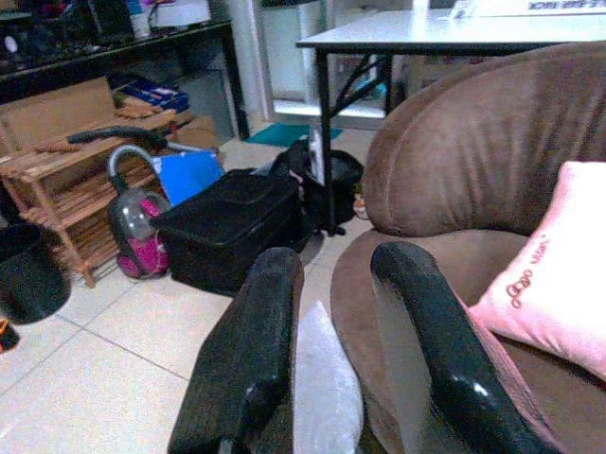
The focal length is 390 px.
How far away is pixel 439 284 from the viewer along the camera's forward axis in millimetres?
75

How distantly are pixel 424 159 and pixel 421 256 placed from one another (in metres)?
0.725

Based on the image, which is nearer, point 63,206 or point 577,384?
point 577,384

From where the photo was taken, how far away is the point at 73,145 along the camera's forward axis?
4.133ft

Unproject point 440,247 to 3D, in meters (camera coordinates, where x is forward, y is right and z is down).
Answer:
(0.781, 0.278, 0.044)

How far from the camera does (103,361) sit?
110.3 centimetres

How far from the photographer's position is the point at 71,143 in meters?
1.268

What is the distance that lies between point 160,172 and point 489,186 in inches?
41.68

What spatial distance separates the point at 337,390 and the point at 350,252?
314mm

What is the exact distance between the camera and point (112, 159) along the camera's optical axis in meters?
1.281

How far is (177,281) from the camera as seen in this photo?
1347 millimetres

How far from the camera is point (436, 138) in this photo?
0.768m

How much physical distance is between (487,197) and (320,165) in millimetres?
742

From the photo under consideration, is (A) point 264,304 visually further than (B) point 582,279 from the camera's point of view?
No

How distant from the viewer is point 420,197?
2.580 ft

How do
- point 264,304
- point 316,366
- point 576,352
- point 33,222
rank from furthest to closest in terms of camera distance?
point 33,222, point 316,366, point 576,352, point 264,304

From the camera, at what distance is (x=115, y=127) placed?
130.5 cm

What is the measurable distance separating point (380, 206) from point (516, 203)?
0.277 meters

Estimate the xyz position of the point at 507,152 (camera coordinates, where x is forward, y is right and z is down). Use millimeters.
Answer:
(765, 404, -144)

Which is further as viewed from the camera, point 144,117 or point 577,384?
point 144,117

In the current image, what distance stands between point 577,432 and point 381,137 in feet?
1.868

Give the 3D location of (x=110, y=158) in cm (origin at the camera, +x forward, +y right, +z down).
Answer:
(127.8, -63.4, -22.1)

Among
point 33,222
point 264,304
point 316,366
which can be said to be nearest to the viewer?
point 264,304
